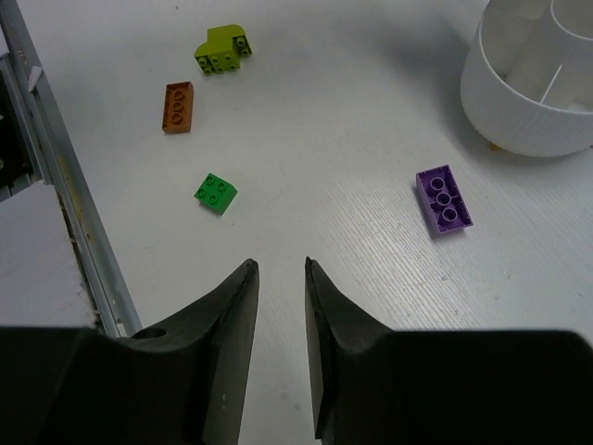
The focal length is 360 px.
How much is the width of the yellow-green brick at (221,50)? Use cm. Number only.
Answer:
7
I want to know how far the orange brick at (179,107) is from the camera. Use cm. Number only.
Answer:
44
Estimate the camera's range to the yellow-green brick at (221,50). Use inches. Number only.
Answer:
17
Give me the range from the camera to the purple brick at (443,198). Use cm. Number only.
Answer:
35
